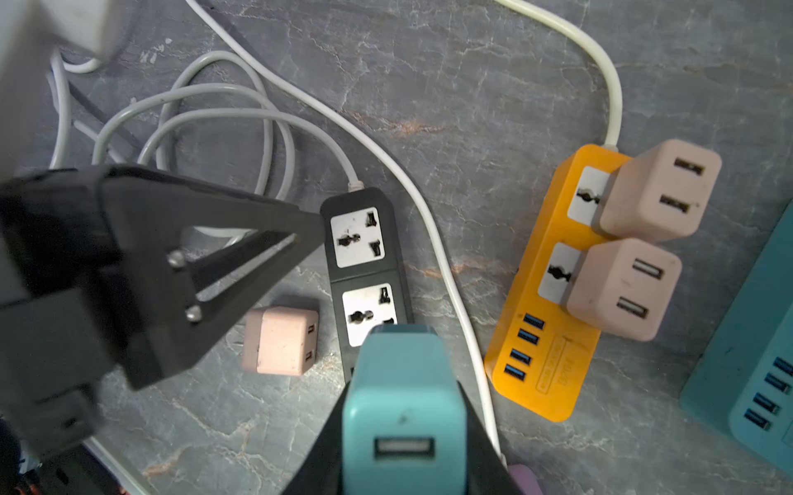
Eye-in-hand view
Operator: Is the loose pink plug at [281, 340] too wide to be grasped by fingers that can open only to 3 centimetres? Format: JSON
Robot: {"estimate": true}
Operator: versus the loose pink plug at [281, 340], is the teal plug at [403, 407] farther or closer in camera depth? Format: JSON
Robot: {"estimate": "closer"}
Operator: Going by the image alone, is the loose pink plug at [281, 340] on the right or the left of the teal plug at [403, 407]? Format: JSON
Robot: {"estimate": "left"}
